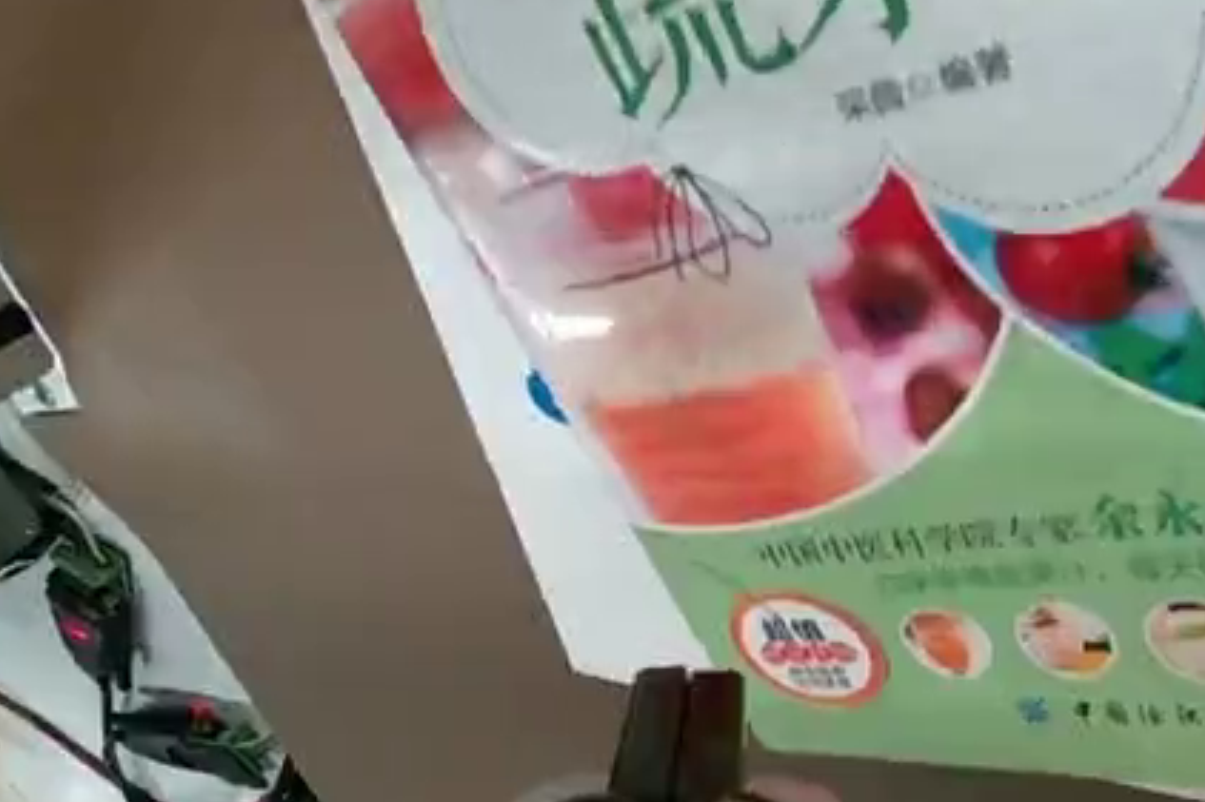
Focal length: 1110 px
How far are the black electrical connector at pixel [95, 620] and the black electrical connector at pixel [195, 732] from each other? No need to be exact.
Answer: approx. 7 centimetres
